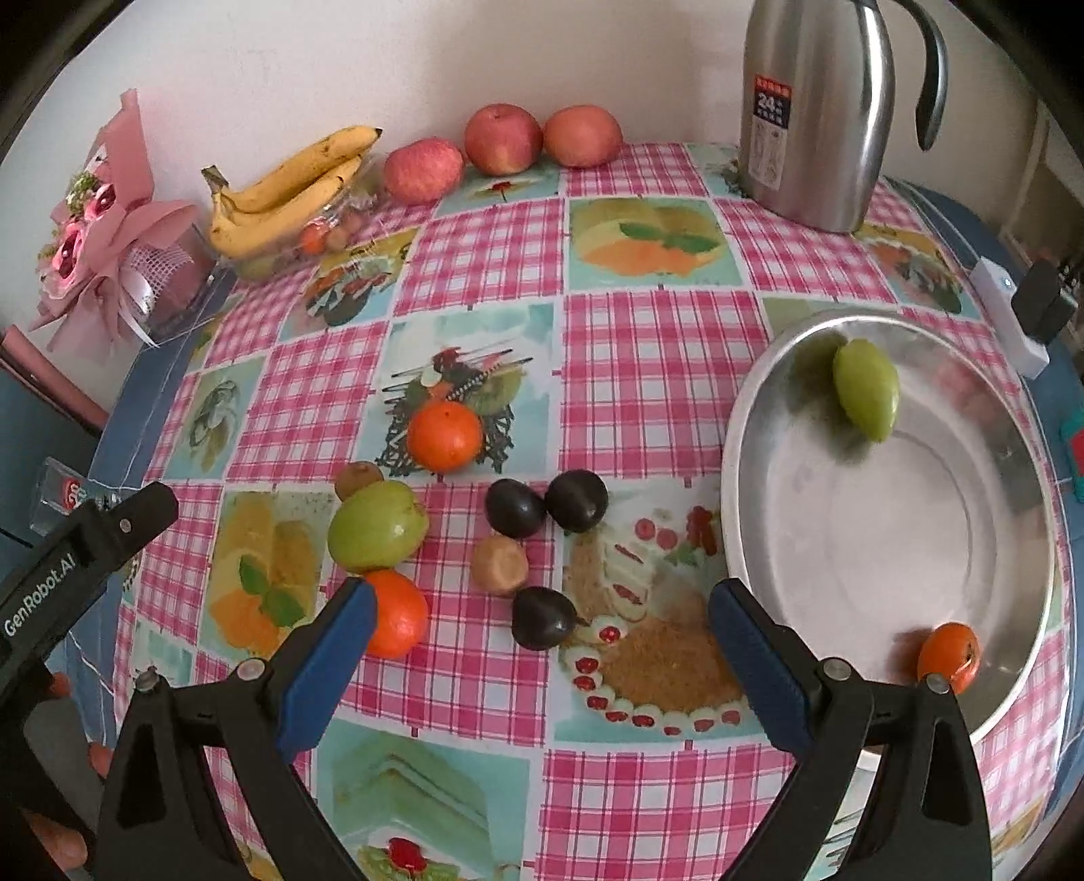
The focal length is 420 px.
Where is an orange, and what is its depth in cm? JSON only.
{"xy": [446, 429], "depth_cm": 18.9}
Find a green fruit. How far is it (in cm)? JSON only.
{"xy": [381, 524], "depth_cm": 17.1}
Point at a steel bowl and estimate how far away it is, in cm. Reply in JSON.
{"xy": [864, 545], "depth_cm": 15.3}
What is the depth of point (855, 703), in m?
0.051
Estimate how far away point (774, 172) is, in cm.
22.5
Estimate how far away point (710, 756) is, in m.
0.133
